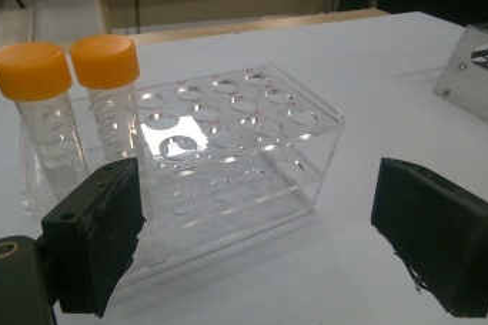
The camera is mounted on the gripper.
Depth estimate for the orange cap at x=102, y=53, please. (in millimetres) about 98 mm
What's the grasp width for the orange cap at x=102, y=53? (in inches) about 0.8 in
